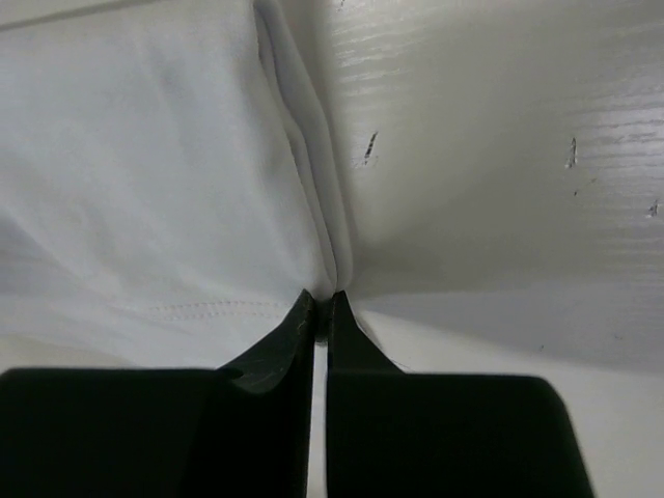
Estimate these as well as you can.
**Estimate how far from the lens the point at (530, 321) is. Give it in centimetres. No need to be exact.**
about 13 cm

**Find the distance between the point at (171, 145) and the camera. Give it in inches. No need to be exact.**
about 5 in

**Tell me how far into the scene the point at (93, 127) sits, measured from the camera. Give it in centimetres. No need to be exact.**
about 13 cm

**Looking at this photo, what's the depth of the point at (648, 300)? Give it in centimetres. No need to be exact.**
about 11 cm

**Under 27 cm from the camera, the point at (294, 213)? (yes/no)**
yes

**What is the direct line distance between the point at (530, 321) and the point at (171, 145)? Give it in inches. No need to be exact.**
about 5 in

